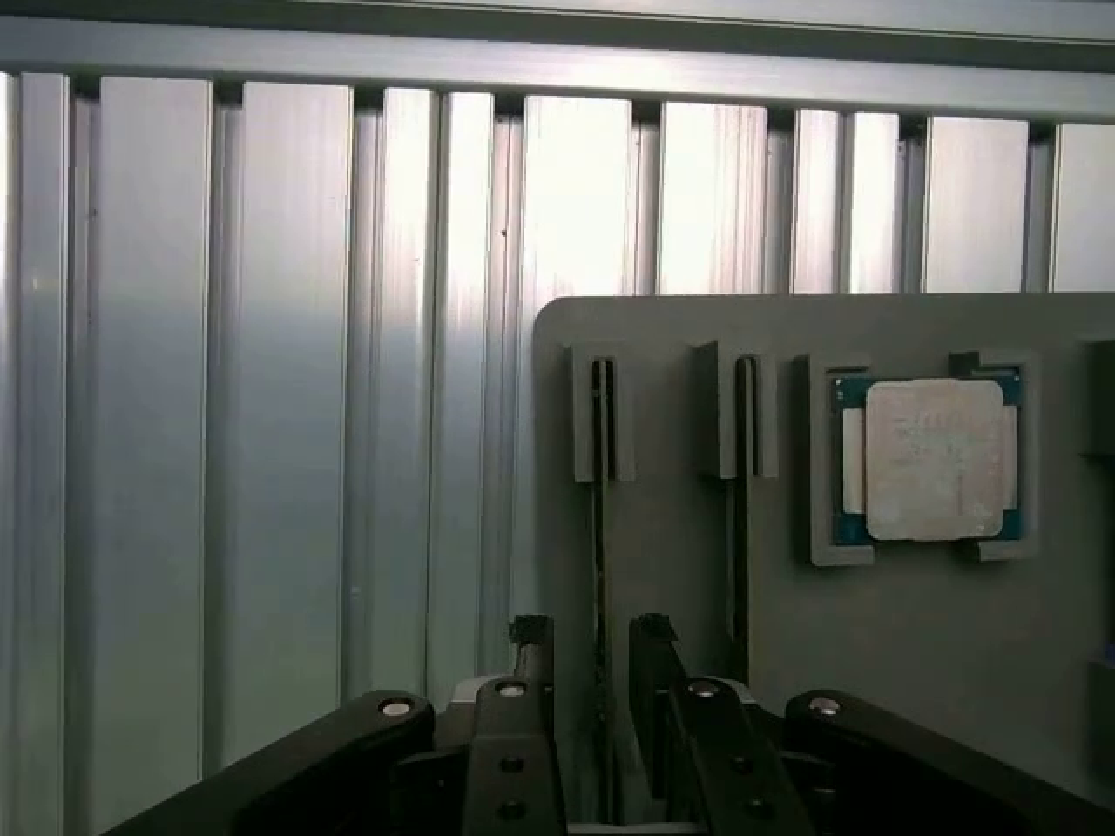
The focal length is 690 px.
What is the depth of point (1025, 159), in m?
0.203
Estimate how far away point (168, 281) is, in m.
0.193
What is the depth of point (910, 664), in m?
0.197
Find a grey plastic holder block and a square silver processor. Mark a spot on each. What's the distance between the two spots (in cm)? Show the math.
Grey plastic holder block: pixel (978, 648), depth ≈ 19.8 cm
Square silver processor: pixel (934, 448), depth ≈ 18.2 cm
Gap across the image ≈ 6.3 cm
Depth gap = 19.8 − 18.2 = 1.6 cm
Total distance = √(gap across the image² + depth gap²) = √(6.3² + 1.6²) = 6.5 cm
